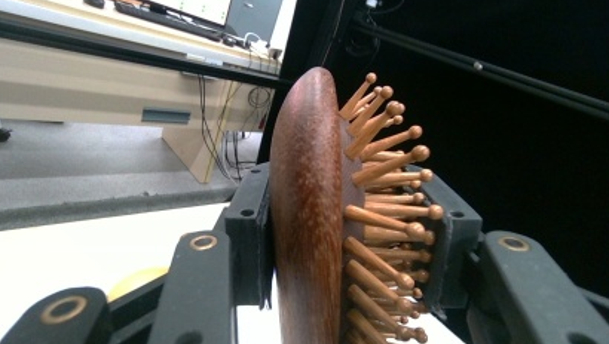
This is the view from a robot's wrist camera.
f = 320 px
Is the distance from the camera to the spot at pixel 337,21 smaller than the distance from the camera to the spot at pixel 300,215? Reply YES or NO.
NO

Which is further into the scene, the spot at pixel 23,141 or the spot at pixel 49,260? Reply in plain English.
My answer is the spot at pixel 23,141.

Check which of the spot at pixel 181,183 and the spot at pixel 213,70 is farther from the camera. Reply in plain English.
the spot at pixel 181,183

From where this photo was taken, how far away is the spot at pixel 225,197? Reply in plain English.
Looks like 173 cm.

